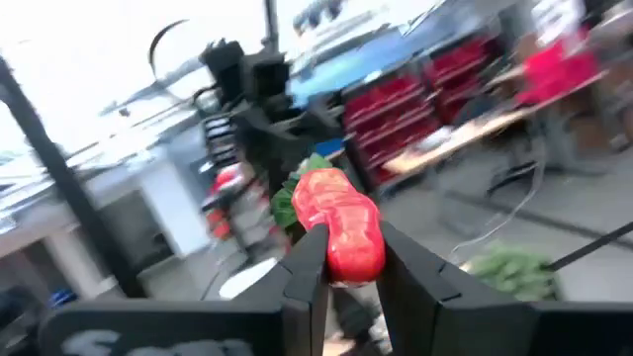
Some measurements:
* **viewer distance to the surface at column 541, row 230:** 2.26 m
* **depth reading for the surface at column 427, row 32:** 4.83 m
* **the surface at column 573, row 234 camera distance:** 2.07 m
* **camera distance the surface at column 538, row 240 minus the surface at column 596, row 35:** -0.51 m
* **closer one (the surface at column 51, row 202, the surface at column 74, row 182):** The surface at column 74, row 182
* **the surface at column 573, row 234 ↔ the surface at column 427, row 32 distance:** 3.80 m
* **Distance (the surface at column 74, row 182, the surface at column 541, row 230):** 2.67 m
